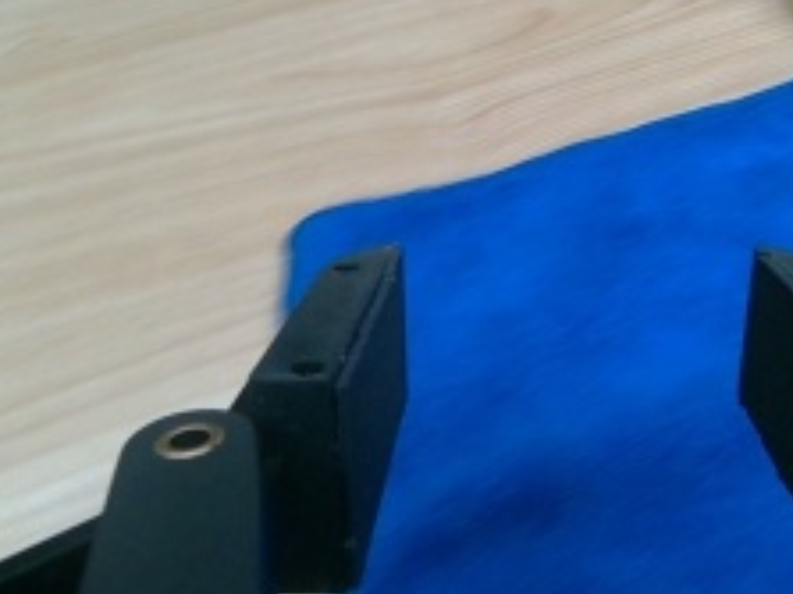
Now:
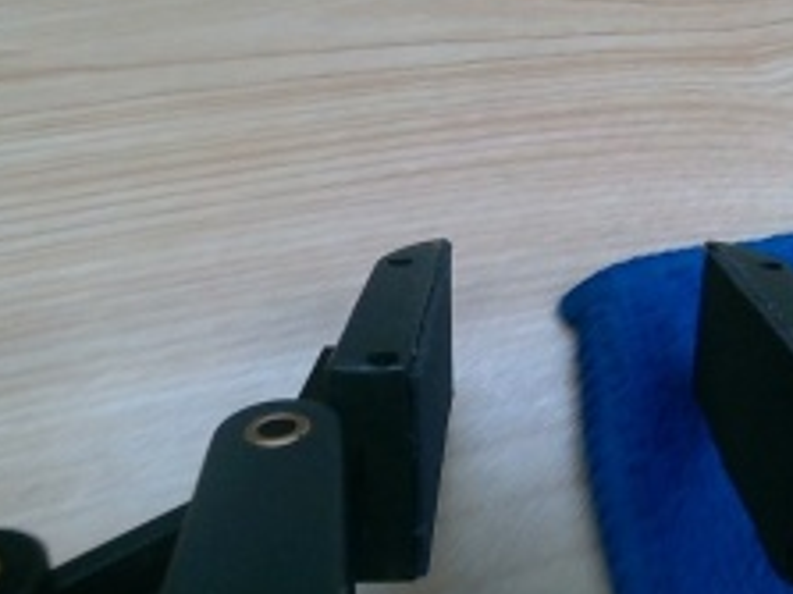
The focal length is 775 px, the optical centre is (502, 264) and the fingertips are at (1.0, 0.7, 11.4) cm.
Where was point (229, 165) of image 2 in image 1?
[92, 201]
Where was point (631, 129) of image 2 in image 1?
[348, 147]
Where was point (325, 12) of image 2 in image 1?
[162, 105]
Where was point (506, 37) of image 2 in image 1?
[277, 105]
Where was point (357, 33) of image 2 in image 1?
[182, 115]
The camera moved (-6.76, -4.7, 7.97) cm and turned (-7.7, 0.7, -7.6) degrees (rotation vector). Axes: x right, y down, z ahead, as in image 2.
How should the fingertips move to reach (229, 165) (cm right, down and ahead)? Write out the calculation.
Same point in image 1: (92, 201)
Lens distortion: small
Corrected for the turn = (92, 201) rotated by (7.7, -0.7, 7.6) degrees = (89, 37)
Shift in x = 89 - 229 = -140 px
Pixels from centre = 89 - 502 = -413 px
Depth = (focal length * move right - pixels from centre * move ahead) / shift = (775 * (-6.76) - (-413) * 7.97) / (-140) = (-5239 - (-3291.61)) / (-140) = -1947.39 / (-140) = 13.9 cm
Right of the camera = (x - centre x) * depth / focal length = (229 - 502) * 13.9 / 775 = -4.9 cm
Down from the camera = (y - centre y) * depth / focal length = (165 - 264) * 13.9 / 775 = -1.8 cm
From the fingertips = (right, down, depth) - fingertips = (-4.9, -1.8, 13.9) - (1.0, 0.7, 11.4) = (-5.9, -2.5, 2.5) cm
Between the fingers? no
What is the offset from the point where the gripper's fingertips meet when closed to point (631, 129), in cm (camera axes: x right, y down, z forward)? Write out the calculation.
Same point in image 1: (348, 147)
Lens distortion: small
Corrected for the turn = (348, 147) rotated by (7.7, -0.7, 7.6) degrees = (358, 16)
Shift in x = 358 - 631 = -273 px
Pixels from centre = 358 - 502 = -144 px
Depth = (focal length * move right - pixels from centre * move ahead) / shift = (775 * (-6.76) - (-144) * 7.97) / (-273) = (-5239 - (-1147.68)) / (-273) = -4091.32 / (-273) = 15.0 cm
Right of the camera = (x - centre x) * depth / focal length = (631 - 502) * 15.0 / 775 = 2.5 cm
Down from the camera = (y - centre y) * depth / focal length = (129 - 264) * 15.0 / 775 = -2.6 cm
From the fingertips = (right, down, depth) - fingertips = (2.5, -2.6, 15.0) - (1.0, 0.7, 11.4) = (1.5, -3.3, 3.6) cm
Between the fingers? no
